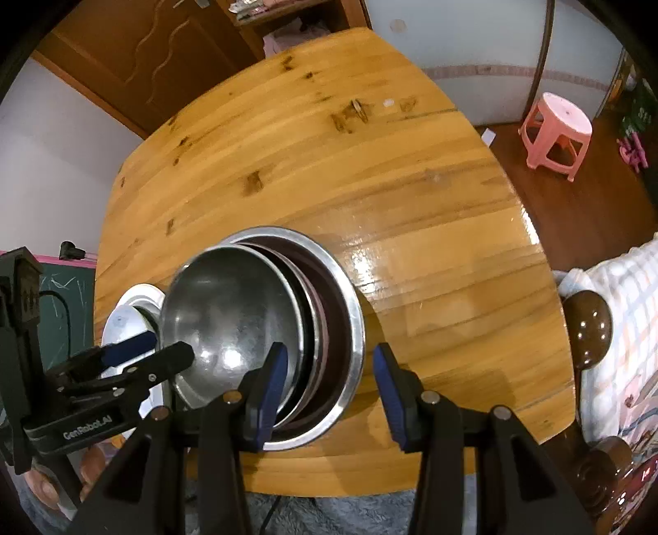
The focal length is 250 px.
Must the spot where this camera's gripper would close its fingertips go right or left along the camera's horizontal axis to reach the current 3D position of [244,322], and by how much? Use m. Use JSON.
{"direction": "left", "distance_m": 0.053}

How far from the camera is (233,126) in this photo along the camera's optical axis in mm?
289

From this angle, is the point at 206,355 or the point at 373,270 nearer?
the point at 206,355

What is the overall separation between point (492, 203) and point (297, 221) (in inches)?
6.80

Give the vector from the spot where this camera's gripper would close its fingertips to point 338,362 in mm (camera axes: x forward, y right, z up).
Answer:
(3, 3, -6)

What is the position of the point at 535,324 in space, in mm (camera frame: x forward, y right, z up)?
(144, 157, -32)

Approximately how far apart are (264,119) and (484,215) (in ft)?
0.926

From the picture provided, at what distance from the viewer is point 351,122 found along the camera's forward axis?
9.01 inches

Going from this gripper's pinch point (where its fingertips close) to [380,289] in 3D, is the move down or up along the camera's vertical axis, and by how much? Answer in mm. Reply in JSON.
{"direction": "up", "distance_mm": 32}

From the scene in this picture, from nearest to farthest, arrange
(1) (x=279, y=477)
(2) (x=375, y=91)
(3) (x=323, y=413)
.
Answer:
(3) (x=323, y=413)
(1) (x=279, y=477)
(2) (x=375, y=91)

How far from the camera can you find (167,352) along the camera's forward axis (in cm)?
13.2

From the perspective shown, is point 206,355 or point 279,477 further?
point 279,477

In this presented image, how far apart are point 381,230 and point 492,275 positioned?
95 millimetres

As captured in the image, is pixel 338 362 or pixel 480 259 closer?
pixel 338 362

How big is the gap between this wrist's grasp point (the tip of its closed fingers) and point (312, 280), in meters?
0.042

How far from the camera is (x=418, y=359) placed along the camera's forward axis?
0.551 feet

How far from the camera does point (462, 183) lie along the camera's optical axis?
0.183m

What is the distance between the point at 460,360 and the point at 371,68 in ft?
1.172

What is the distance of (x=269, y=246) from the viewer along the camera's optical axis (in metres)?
0.157

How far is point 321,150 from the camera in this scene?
0.231 meters

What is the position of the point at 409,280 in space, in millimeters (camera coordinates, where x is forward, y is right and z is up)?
(181, 59, 2)

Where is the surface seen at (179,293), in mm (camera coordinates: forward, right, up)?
(147, -101, -7)

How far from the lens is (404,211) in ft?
0.634

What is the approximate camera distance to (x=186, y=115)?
360 millimetres

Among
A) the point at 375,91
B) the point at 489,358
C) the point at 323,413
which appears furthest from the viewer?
the point at 375,91

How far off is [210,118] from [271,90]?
0.118 metres

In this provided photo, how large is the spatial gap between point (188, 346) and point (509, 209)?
0.875ft
